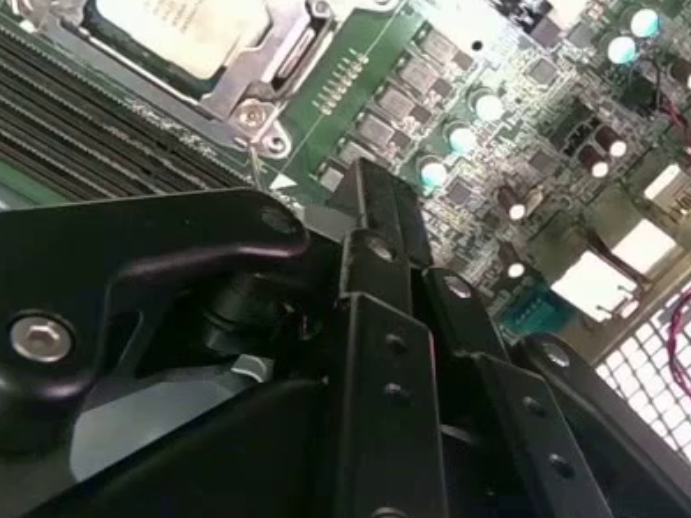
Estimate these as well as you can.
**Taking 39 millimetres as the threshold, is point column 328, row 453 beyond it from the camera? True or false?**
True

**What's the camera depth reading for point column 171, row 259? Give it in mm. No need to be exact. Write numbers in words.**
Ninety-two millimetres

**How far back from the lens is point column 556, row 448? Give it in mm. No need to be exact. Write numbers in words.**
Eighty-eight millimetres

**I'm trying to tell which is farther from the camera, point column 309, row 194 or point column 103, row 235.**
Point column 309, row 194

